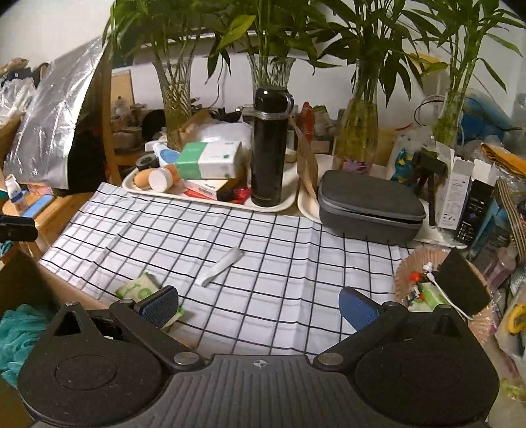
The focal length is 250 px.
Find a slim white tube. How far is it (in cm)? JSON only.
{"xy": [221, 265], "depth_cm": 39.7}
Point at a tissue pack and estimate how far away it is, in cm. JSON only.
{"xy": [210, 160], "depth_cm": 49.2}
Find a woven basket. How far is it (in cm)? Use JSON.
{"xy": [408, 267], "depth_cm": 37.6}
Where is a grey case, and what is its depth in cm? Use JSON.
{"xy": [368, 207], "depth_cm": 39.4}
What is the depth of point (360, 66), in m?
0.434
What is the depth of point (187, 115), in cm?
61.2
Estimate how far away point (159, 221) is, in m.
0.479
